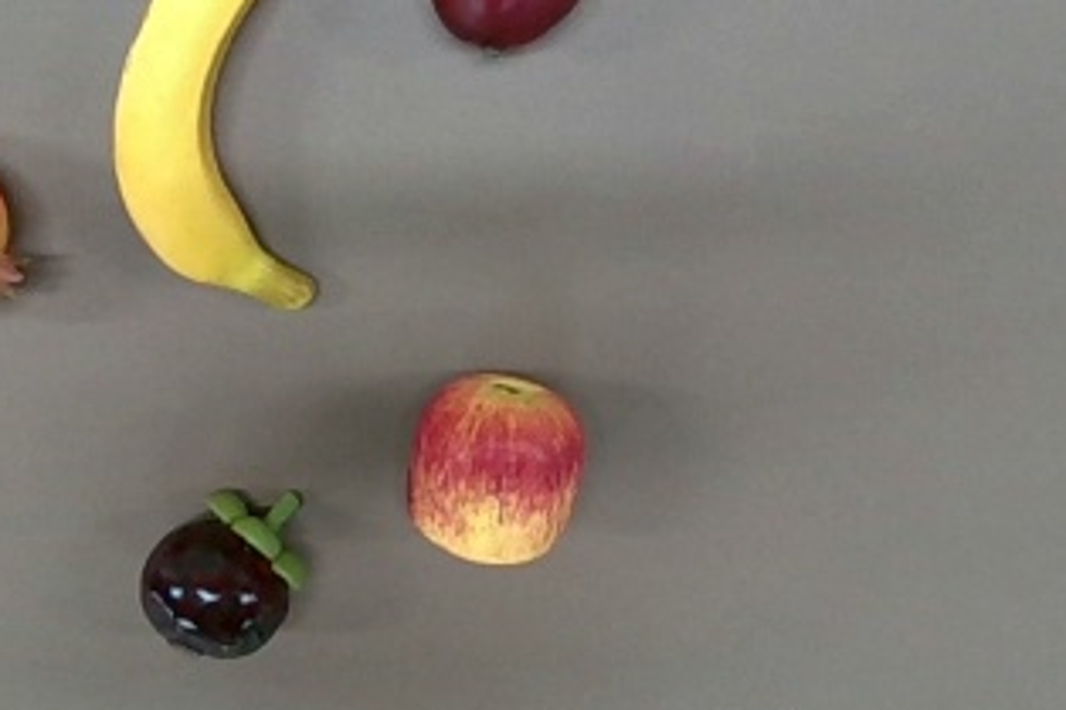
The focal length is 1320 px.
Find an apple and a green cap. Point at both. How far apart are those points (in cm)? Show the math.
Apple: pixel (497, 467), depth ≈ 49.7 cm
Green cap: pixel (290, 569), depth ≈ 54.9 cm
Difference across the image ≈ 9.8 cm
Depth difference = 54.9 - 49.7 = 5.2 cm
Straight-line distance = √(difference across the image² + depth difference²) = √(9.8² + 5.2²) = 11.1 cm
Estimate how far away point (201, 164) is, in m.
0.505
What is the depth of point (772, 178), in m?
0.524
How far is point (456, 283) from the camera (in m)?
0.542
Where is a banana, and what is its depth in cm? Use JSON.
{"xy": [205, 76], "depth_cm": 49.2}
